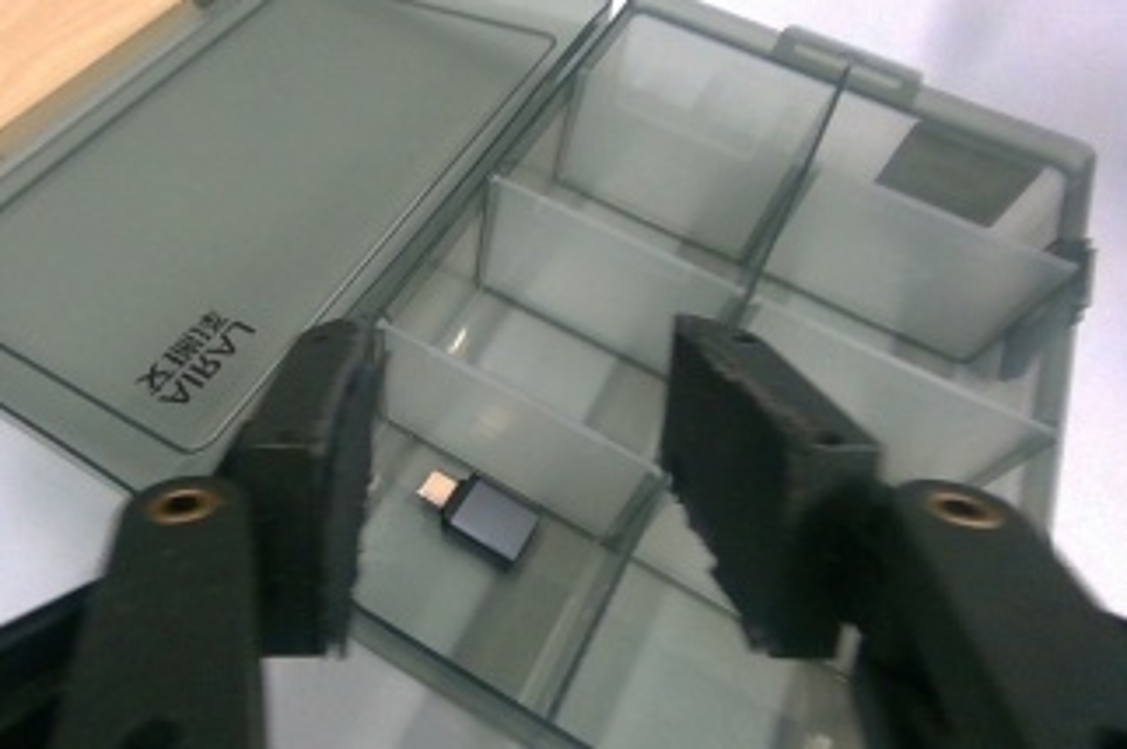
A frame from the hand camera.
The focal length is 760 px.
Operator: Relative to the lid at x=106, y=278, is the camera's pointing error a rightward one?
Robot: Yes
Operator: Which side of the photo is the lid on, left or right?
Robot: Left
